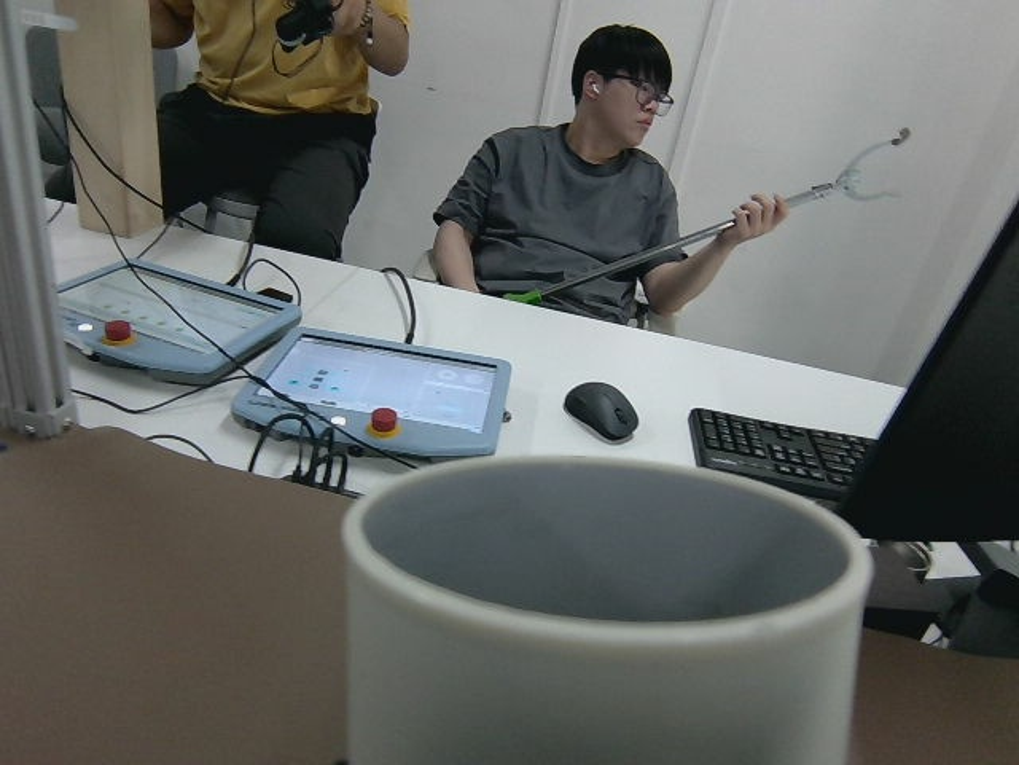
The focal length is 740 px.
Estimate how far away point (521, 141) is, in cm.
165.0
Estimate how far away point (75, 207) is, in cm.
131.0
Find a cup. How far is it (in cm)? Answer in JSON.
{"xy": [698, 588], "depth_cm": 14.8}
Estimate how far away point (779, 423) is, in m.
1.014
